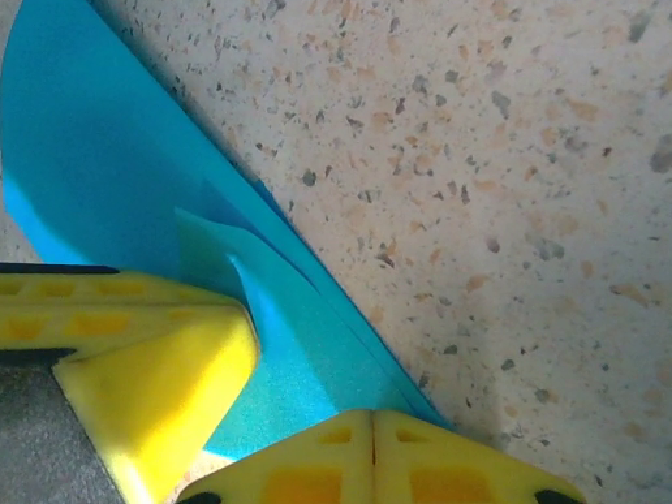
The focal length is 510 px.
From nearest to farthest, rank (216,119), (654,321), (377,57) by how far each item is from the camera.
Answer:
(654,321) → (377,57) → (216,119)

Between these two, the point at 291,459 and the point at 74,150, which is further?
the point at 74,150

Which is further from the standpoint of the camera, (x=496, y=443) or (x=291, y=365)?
(x=291, y=365)

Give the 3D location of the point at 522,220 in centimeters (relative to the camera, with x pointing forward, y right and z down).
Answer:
(7.3, 2.7, -0.5)

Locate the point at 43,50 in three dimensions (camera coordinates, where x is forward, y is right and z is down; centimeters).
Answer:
(16.1, -9.0, -6.2)

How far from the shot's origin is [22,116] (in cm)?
17.7

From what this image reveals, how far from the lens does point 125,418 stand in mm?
88

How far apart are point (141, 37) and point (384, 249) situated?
0.333ft

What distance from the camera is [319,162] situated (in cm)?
10.0

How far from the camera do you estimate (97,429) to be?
86 millimetres

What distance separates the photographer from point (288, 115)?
0.346 feet

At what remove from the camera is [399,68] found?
0.086m

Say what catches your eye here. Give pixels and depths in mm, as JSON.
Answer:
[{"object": "sheet", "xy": [94, 153], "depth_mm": 153}]

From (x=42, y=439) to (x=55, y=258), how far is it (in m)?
0.111

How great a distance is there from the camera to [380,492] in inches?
2.52

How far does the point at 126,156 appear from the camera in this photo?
5.61 inches

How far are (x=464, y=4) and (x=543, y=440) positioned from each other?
0.067 m

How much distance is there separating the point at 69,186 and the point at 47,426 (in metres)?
0.101
